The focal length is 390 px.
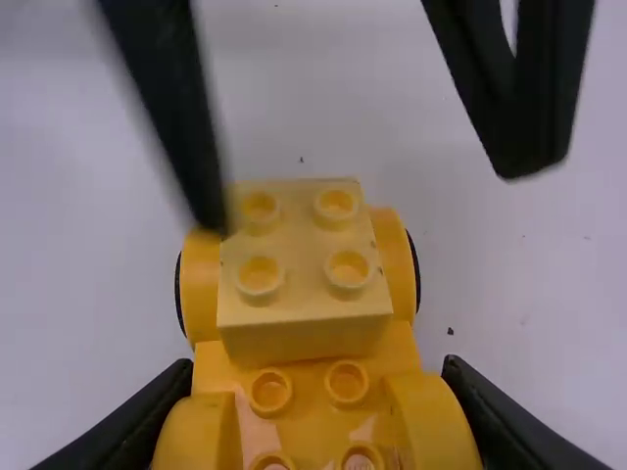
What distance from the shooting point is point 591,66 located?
0.202m

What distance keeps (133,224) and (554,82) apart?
137mm

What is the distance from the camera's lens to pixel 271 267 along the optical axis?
3.01 inches

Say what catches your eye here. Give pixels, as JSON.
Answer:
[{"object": "wheels", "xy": [417, 281]}]

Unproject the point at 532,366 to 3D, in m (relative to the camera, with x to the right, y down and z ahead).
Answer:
(0.060, 0.035, 0.104)

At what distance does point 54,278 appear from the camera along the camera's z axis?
0.428ft

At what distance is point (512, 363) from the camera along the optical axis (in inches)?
4.14

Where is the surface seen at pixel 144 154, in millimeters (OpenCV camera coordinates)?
(-76, -38, 172)

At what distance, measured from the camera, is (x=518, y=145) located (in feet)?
0.226

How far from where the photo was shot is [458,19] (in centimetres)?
8.1

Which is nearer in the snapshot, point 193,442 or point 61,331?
point 193,442

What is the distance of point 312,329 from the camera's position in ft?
0.242

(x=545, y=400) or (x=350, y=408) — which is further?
(x=545, y=400)

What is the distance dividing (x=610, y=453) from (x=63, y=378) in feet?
0.471

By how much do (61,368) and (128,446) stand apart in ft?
0.209

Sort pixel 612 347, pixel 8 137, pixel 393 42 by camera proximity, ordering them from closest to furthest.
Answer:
pixel 612 347 < pixel 8 137 < pixel 393 42

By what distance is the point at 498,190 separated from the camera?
0.483ft

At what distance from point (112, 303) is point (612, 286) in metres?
0.159
